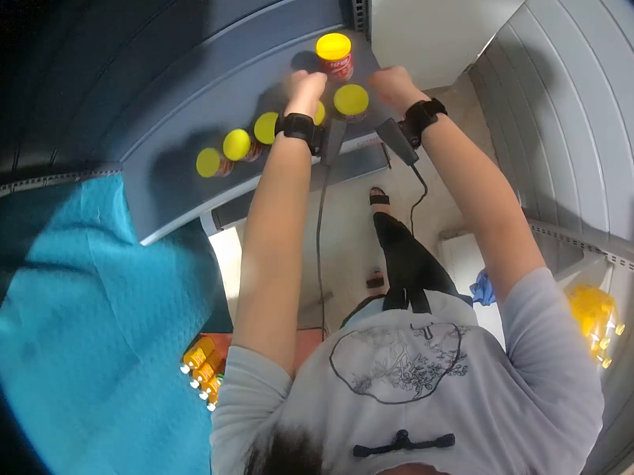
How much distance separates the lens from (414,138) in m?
0.280

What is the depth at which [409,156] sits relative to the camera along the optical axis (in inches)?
11.66

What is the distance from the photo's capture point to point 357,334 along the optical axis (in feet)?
0.882

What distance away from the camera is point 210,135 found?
1.861ft

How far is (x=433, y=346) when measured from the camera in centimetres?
20.3

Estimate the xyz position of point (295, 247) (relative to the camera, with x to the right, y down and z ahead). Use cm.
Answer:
(-2.4, 1.1, 27.4)

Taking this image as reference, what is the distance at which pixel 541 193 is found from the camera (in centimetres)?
67.5

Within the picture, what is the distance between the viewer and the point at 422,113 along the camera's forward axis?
25.6 centimetres

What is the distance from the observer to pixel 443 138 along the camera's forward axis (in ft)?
0.807

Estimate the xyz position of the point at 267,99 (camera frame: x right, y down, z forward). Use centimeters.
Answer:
(-12.6, -32.6, 50.7)

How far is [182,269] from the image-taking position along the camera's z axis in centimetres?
86.6
